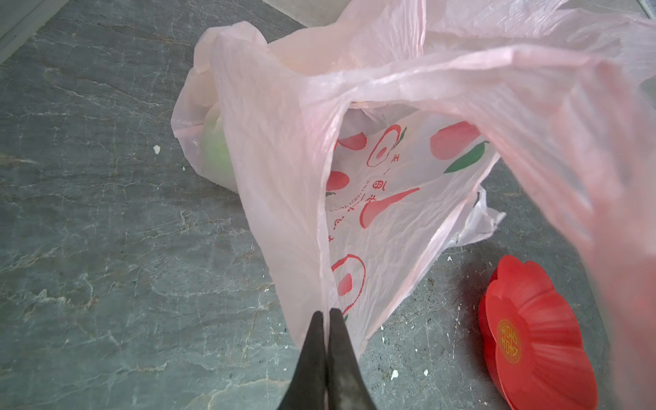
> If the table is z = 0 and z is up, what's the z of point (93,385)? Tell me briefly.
Its height is 0 mm.
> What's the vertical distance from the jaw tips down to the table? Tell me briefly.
I'd estimate 183 mm.
